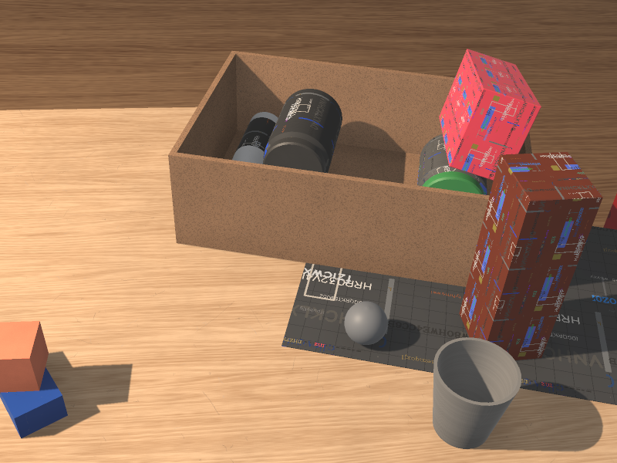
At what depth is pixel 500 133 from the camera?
734mm

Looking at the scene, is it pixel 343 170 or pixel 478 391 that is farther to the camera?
pixel 343 170

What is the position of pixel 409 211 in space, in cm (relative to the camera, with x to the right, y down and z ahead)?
(10.4, -2.1, 72.8)

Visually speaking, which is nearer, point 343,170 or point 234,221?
point 234,221

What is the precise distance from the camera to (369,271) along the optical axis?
789 mm

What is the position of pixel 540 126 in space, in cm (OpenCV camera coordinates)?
(83.8, -37.8, 255.8)

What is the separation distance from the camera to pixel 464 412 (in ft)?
1.888

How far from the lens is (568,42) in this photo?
10.334ft

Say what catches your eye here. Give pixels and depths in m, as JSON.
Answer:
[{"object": "box", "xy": [486, 114], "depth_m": 0.726}, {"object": "jar", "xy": [305, 132], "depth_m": 0.810}]

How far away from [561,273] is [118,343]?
422 millimetres

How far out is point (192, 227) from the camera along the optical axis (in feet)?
2.604

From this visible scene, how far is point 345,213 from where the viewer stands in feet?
2.442

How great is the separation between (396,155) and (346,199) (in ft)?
0.866

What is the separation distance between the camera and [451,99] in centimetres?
85.3

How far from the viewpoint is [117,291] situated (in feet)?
2.458

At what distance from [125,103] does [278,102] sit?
172.9 cm

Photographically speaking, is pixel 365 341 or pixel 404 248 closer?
pixel 365 341

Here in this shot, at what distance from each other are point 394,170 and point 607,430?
0.429 metres
